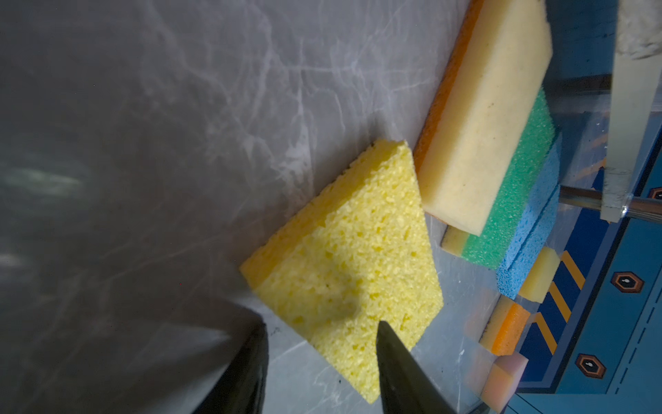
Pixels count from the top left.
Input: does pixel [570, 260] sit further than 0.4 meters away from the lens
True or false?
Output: True
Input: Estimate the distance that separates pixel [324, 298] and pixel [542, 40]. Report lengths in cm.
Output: 17.5 centimeters
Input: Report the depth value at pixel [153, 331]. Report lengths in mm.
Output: 72 millimeters
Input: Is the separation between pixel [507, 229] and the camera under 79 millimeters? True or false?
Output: False
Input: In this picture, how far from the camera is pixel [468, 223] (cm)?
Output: 13.5 centimeters
